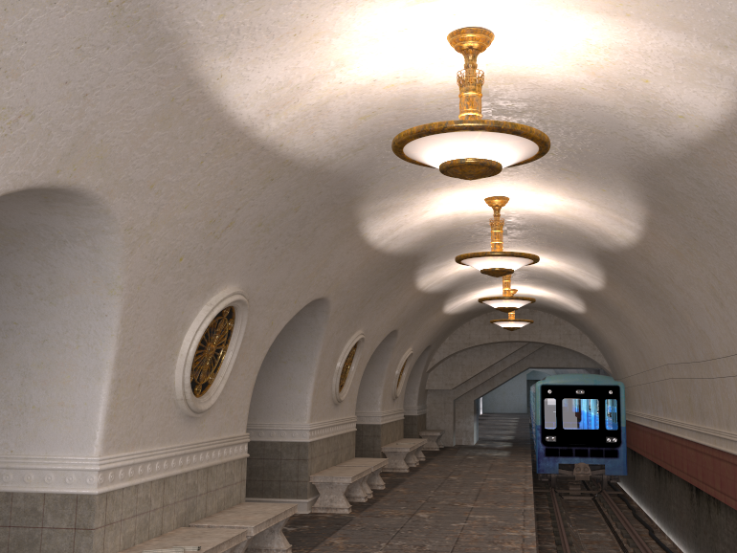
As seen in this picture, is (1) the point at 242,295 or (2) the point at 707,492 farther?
(2) the point at 707,492

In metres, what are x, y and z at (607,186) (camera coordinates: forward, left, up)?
(8.48, -2.42, 0.92)

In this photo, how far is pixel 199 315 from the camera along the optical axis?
7.43m

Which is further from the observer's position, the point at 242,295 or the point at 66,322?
the point at 242,295

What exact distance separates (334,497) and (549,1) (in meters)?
8.74

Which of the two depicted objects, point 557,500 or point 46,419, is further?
point 557,500

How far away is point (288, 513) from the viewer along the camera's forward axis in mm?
8862

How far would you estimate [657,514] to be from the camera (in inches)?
686

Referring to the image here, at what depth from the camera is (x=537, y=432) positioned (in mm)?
20700

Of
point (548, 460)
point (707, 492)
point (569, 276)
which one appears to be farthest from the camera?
point (548, 460)

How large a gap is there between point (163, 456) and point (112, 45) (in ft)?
13.3

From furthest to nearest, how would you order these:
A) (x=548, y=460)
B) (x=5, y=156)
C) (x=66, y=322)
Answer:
1. (x=548, y=460)
2. (x=66, y=322)
3. (x=5, y=156)

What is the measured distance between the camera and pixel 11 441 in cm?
638

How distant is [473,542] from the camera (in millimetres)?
9724

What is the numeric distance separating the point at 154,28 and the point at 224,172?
1.95 m

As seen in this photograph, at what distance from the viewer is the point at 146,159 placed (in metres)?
5.29

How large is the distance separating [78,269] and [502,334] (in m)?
19.2

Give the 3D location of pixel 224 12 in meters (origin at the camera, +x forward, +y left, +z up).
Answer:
(4.49, 0.76, 1.39)

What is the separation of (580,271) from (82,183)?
35.5 ft

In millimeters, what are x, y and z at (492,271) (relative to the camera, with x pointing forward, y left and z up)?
(9893, -1454, 62)

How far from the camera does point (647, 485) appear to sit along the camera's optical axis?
739 inches

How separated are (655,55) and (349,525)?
7.61 meters

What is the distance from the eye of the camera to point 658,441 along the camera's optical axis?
54.1ft
